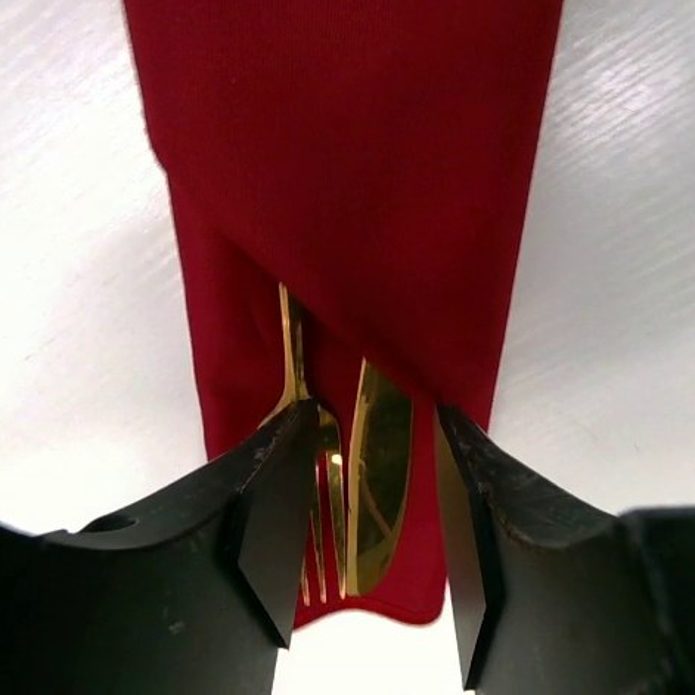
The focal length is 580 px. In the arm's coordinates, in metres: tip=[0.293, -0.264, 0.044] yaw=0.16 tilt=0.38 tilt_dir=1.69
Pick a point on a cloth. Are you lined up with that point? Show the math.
Cloth: at (341, 130)
Spot straight below the gripper: (374, 384)
Gap right in the picture ≈ -0.005 m
Gap up in the picture ≈ 0.068 m
Picture right, in the arm's axes = (cos(yaw), sin(yaw)) = (cos(0.16), sin(0.16)) = (0.987, 0.159)
Picture up, in the arm's axes = (-sin(yaw), cos(yaw)) = (-0.159, 0.987)
Move = gap right * picture right + gap up * picture up = -0.005 * (0.987, 0.159) + 0.068 * (-0.159, 0.987) = (-0.016, 0.066) m
Goal = tip + move = (0.293, -0.264) + (-0.016, 0.066) = (0.277, -0.198) m
Distance to move = sqrt((-0.016)^2 + 0.066^2) = 0.068 m
Lined up (within 0.02 m)? 0.068 >= 0.02, so no
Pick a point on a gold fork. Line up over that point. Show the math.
Gold fork: at (292, 307)
Spot straight below the gripper: (374, 384)
Gap right in the picture ≈ -0.021 m
Gap up in the picture ≈ 0.024 m
Picture right, in the arm's axes = (cos(yaw), sin(yaw)) = (cos(0.16), sin(0.16)) = (0.987, 0.159)
Picture up, in the arm's axes = (-sin(yaw), cos(yaw)) = (-0.159, 0.987)
Move = gap right * picture right + gap up * picture up = -0.021 * (0.987, 0.159) + 0.024 * (-0.159, 0.987) = (-0.025, 0.020) m
Goal = tip + move = (0.293, -0.264) + (-0.025, 0.020) = (0.268, -0.244) m
Distance to move = sqrt((-0.025)^2 + 0.020^2) = 0.032 m
Lined up to begin with (within 0.02 m)? 0.032 >= 0.02, so no
